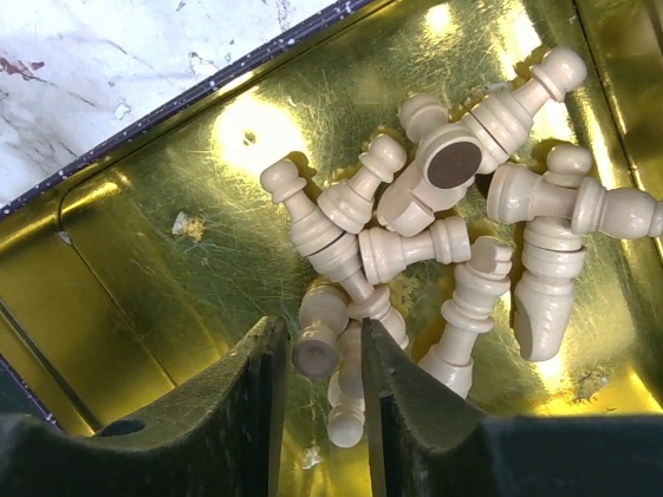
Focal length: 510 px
Operator: Measure the straight-line distance from the spot at pixel (487, 353) to the spot at pixel (112, 184).
A: 13.7 centimeters
B: 27.6 centimeters
C: 55.7 centimeters
Robot: A: 13.7 centimeters
Operator: Distance between the spot at pixel (183, 255) and the spot at pixel (103, 12) please
A: 7.7 centimeters
B: 12.8 centimeters
C: 4.6 centimeters
Robot: A: 7.7 centimeters
Operator: Which one is more in the foreground, the spot at pixel (183, 255) or the spot at pixel (461, 426)?
A: the spot at pixel (461, 426)
B: the spot at pixel (183, 255)
Robot: A: the spot at pixel (461, 426)
Operator: i need the depth for the spot at pixel (487, 353)
A: 63.2 centimeters
B: 33.1 centimeters
C: 17.3 centimeters
Robot: C: 17.3 centimeters
